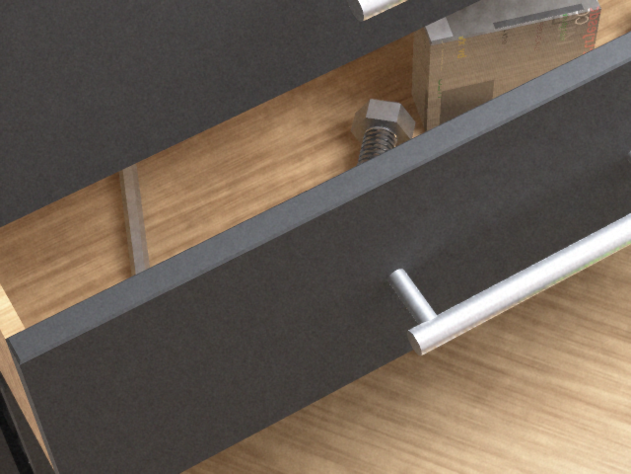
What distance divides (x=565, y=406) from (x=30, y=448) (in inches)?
11.51

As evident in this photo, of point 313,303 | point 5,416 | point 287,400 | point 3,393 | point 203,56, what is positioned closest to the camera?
point 203,56

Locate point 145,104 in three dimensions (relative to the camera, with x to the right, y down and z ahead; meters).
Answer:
(-0.058, -0.045, 0.568)

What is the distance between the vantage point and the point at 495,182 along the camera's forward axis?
64.9 centimetres

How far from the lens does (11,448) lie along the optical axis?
2.888 ft

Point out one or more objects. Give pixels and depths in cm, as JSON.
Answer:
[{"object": "box", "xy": [495, 51], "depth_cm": 74.7}]

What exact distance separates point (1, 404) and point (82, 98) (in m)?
0.348

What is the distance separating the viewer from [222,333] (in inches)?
24.63

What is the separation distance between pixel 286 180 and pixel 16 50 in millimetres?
274

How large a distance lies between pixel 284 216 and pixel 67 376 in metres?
0.096

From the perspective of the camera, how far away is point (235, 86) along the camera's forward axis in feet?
1.928

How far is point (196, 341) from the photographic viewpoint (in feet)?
2.034

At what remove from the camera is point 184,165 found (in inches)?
30.76

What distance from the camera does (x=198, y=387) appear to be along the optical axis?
2.126ft

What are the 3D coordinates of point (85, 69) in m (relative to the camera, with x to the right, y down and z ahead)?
(-0.075, -0.054, 0.538)

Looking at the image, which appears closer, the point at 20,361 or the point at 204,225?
the point at 20,361

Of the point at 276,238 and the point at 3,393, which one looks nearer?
the point at 276,238

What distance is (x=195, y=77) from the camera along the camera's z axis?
0.572 meters
